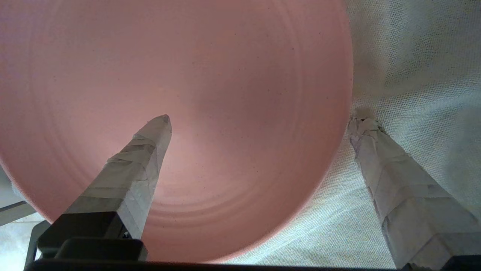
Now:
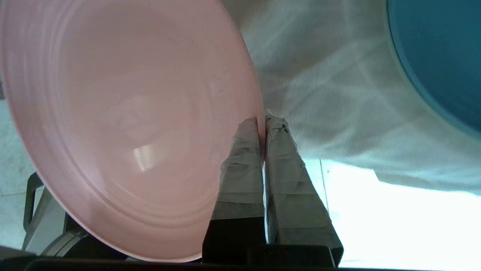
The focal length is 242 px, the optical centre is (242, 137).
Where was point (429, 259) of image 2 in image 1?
out of view
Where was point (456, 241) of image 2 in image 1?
out of view
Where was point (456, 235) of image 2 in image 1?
out of view
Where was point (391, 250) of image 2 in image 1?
out of view
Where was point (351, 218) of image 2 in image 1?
out of view
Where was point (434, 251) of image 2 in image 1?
out of view
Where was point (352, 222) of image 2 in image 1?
out of view
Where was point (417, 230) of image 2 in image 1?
out of view
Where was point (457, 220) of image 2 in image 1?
out of view
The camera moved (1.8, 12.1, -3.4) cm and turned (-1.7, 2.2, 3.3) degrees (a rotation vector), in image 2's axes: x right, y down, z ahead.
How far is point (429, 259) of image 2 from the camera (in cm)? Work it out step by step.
Same point in image 1: out of view, so can't triangulate
Depth by eye ~ 62.0 cm
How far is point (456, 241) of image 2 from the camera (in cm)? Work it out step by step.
Same point in image 1: out of view, so can't triangulate
Depth by eye ~ 60.1 cm
